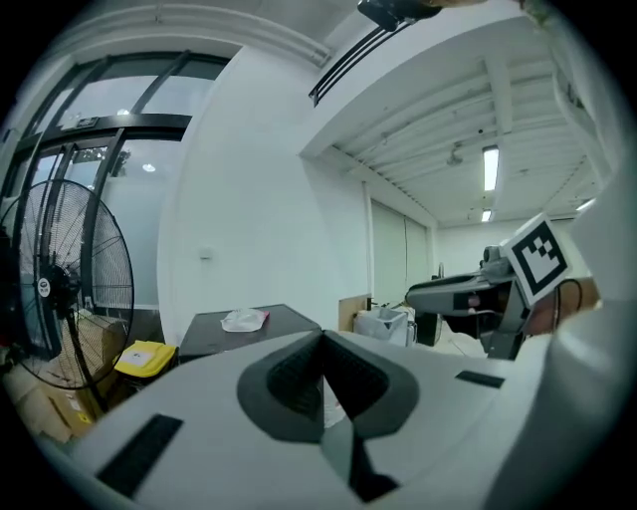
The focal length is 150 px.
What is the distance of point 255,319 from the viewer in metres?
0.615

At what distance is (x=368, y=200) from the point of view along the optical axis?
217.1 cm

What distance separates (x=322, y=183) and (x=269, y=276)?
1225 millimetres

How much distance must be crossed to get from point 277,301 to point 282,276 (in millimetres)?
234

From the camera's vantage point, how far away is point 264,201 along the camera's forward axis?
50.48 inches

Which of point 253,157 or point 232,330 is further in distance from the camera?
point 253,157

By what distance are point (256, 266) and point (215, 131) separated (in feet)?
4.406

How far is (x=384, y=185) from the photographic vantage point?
2382 mm

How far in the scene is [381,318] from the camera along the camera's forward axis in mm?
1868

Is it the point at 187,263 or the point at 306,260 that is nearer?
the point at 187,263

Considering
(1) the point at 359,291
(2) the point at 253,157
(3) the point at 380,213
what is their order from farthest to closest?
(3) the point at 380,213
(1) the point at 359,291
(2) the point at 253,157

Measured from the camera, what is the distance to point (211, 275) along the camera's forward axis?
1019 millimetres

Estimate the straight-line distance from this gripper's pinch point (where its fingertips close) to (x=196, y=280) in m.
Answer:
1.258

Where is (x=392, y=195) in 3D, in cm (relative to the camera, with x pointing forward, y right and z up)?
(258.3, 144.4, 115.2)

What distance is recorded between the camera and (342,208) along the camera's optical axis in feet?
6.111

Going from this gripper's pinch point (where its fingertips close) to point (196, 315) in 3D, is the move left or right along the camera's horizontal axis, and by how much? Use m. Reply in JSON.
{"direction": "left", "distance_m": 0.745}

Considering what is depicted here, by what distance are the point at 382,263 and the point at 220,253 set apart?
2.533 metres

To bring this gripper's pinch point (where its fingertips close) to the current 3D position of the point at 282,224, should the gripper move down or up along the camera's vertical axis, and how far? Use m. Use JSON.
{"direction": "up", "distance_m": 0.347}

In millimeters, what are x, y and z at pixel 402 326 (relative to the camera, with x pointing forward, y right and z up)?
(1594, 1045, -865)

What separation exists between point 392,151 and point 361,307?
2.194 meters

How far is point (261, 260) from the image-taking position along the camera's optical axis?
4.105 feet

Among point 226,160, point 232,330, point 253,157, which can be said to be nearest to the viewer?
point 232,330

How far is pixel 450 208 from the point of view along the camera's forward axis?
333.1 cm

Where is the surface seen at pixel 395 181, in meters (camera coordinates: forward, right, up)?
(2.465, 1.473, 1.393)

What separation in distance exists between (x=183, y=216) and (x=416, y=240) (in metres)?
4.819

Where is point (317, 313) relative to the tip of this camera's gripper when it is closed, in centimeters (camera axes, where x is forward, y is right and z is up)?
(144.4, -1.1, -56.8)

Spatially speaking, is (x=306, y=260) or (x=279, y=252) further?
(x=306, y=260)
